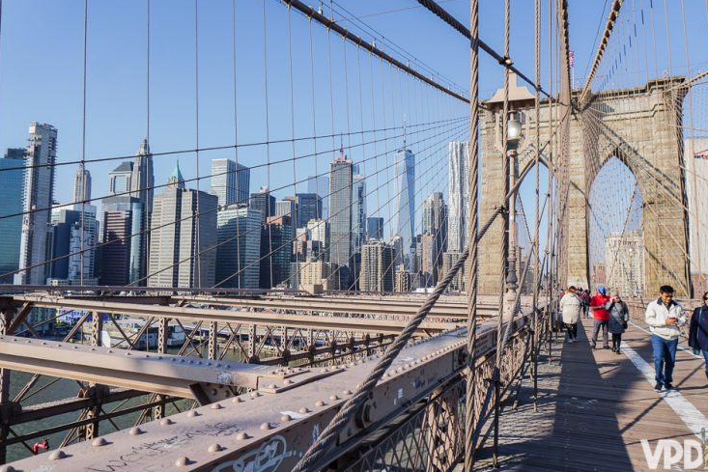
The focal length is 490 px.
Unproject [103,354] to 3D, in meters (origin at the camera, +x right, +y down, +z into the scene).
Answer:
(-1.44, 0.69, 2.82)

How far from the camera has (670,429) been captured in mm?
4649

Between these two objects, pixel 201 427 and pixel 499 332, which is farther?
pixel 499 332

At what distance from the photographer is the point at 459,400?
3.24 m

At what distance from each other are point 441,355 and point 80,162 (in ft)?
23.4

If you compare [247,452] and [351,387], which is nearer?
[247,452]

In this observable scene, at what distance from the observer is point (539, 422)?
5105 millimetres

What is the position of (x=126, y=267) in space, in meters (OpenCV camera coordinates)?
(-13.88, 1.95, 29.86)

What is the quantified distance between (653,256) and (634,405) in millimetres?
22100

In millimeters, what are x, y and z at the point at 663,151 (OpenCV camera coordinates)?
(15832, -4346, 25260)

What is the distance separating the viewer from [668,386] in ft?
20.7

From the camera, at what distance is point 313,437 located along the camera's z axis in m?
1.52

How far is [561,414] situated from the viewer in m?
5.35

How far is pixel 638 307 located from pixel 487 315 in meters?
15.7

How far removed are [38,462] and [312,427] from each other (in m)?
0.72

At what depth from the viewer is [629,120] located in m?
27.7

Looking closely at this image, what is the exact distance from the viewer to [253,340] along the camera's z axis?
11650 millimetres

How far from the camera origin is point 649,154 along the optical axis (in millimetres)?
26119

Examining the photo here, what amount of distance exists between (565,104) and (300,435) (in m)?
15.4

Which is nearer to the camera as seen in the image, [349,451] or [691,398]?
[349,451]

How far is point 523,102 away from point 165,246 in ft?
60.7

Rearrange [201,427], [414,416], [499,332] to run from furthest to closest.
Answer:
1. [499,332]
2. [414,416]
3. [201,427]

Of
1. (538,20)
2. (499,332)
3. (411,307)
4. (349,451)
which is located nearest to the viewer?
(349,451)
